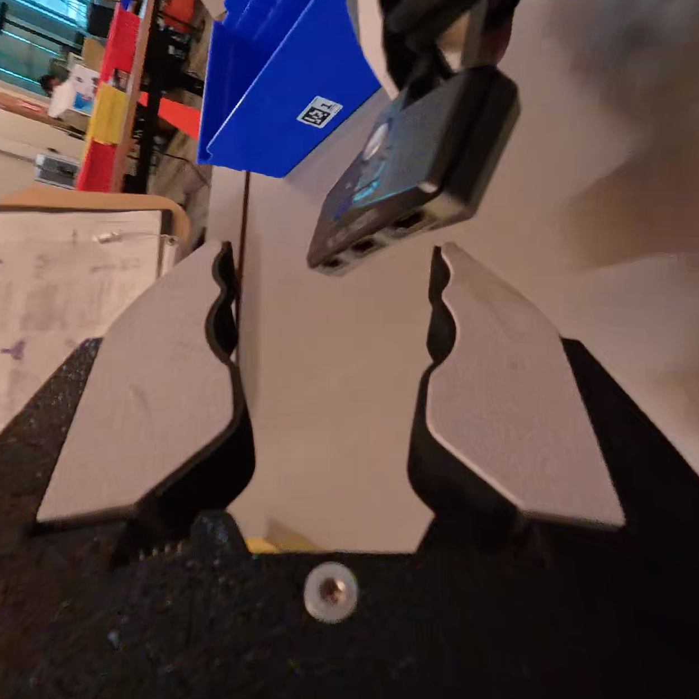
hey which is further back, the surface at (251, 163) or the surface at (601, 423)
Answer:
surface at (251, 163)
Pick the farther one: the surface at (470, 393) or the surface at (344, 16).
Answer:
surface at (344, 16)
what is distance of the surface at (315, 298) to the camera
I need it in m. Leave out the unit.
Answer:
0.435
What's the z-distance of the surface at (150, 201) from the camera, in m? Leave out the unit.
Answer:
0.536
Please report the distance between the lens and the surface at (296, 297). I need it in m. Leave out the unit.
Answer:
0.466
